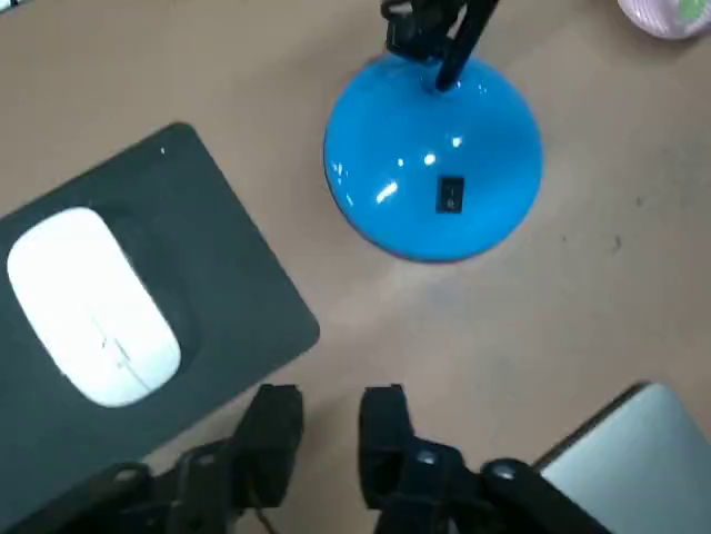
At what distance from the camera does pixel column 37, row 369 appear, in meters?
0.241 m
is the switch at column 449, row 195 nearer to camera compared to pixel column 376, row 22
yes
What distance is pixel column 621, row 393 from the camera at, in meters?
0.266 m
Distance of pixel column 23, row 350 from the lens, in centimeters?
24.2 cm
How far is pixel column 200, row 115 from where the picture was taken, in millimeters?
270 mm
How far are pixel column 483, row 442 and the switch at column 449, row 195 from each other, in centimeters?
14.7 cm
